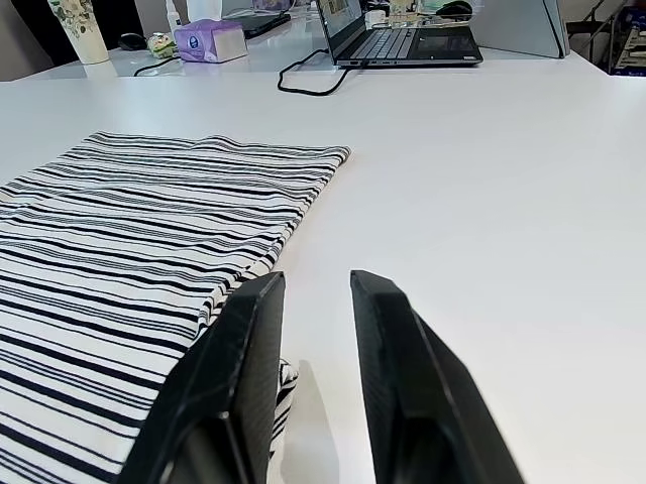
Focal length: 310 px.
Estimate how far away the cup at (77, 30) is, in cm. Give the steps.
Real size ≈ 7.4 cm
Edges: (67, 36), (96, 21)
Apparent size = √((96 - 67)² + (36 - 21)²) = 33 px
Depth = focal length × real size / apparent size = 310 × 7.4 / 33 = 69.5 cm
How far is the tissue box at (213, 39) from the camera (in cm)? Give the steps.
Real size ≈ 14.6 cm
Edges: (177, 47), (243, 34)
Apparent size = √((243 - 177)² + (47 - 34)²) = 67 px
Depth = focal length × real size / apparent size = 310 × 14.6 / 67 = 67.6 cm
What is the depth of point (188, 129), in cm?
38.9
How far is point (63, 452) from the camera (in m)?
0.126
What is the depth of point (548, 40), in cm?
51.5
